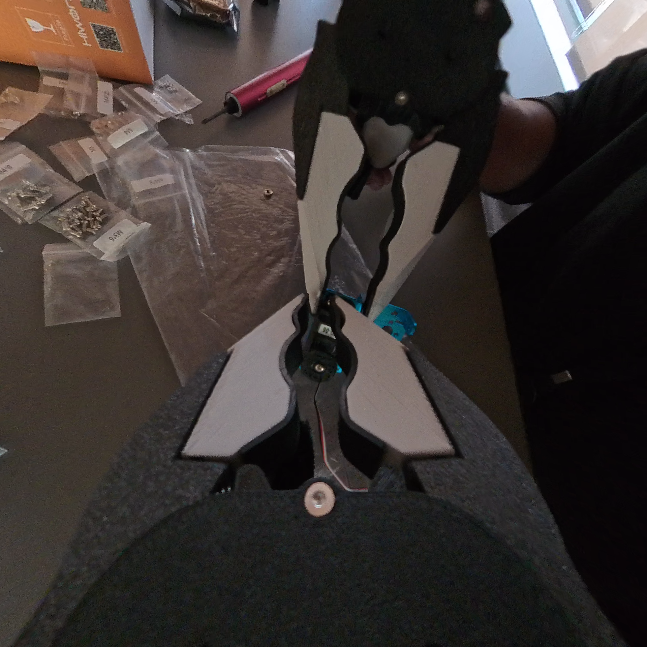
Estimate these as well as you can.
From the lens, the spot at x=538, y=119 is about 0.276 meters away.
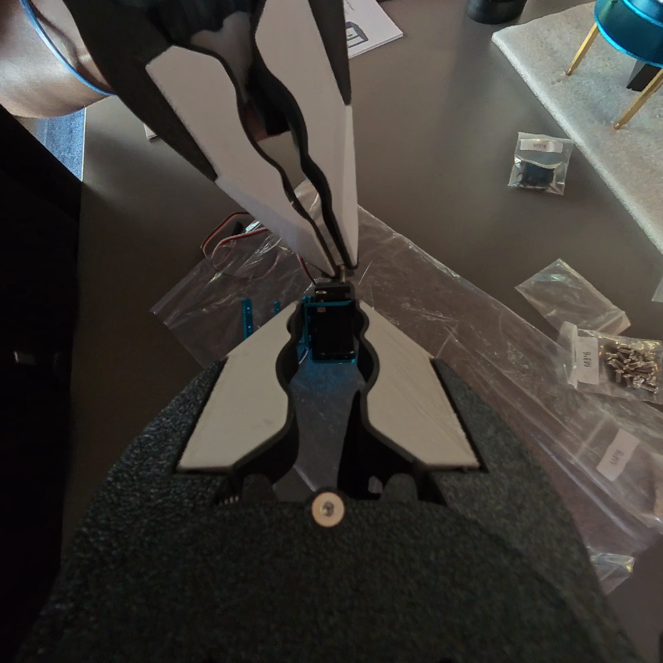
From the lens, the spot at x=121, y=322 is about 0.222 meters away.
